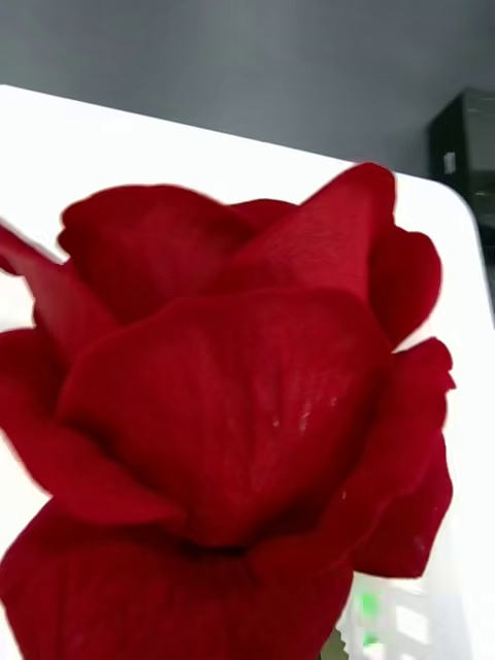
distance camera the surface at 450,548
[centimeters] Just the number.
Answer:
33.7
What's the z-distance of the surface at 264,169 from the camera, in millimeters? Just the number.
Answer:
378
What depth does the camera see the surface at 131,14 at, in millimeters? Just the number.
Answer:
1256
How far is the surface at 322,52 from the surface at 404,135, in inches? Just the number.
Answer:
17.8
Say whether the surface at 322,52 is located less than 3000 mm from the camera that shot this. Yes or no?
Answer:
yes
